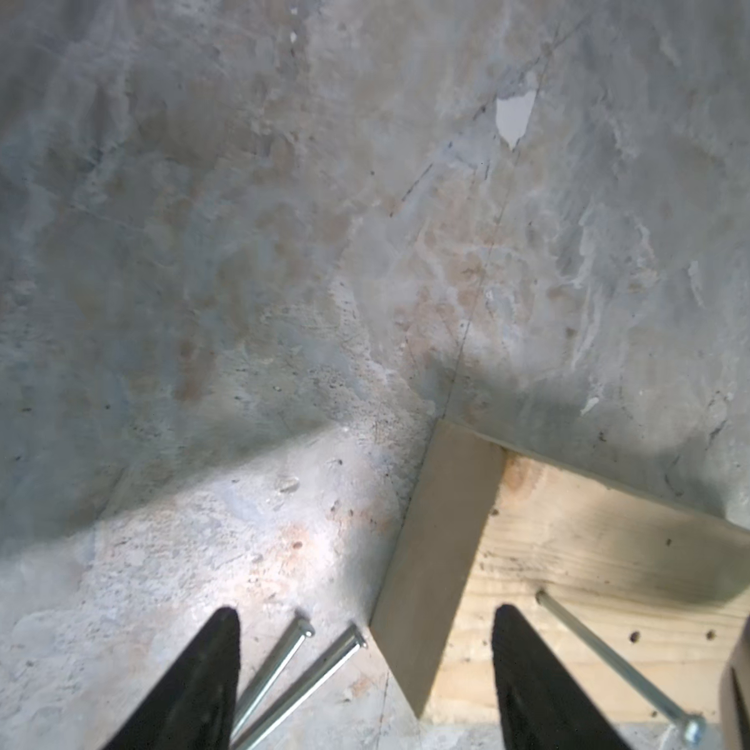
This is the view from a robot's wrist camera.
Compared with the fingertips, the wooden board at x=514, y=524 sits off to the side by 0.04 m right.
